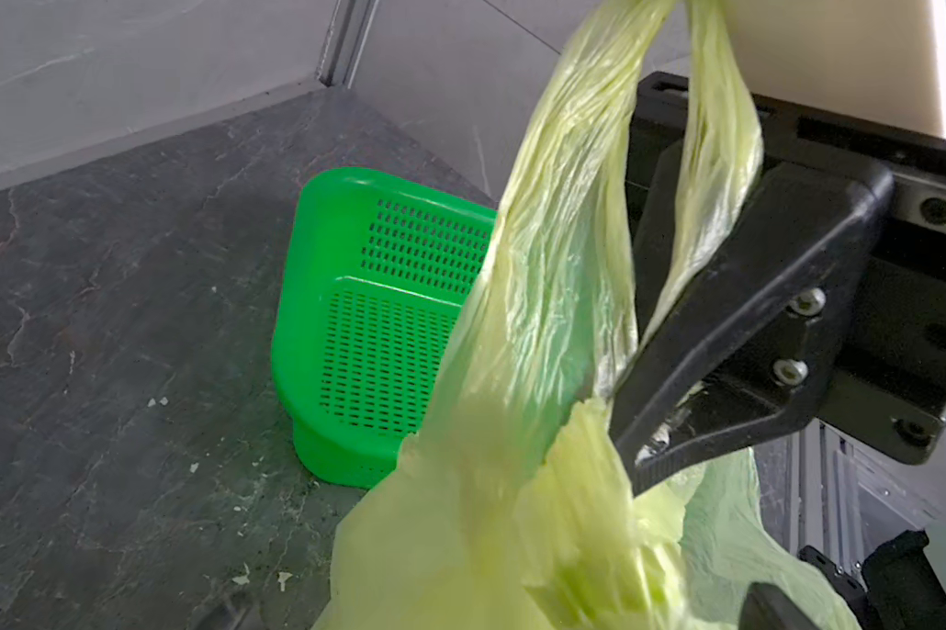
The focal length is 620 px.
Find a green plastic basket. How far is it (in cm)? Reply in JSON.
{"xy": [389, 241], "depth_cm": 56.6}
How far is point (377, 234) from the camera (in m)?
0.559
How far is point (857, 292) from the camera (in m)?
0.142
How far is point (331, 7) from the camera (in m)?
0.763
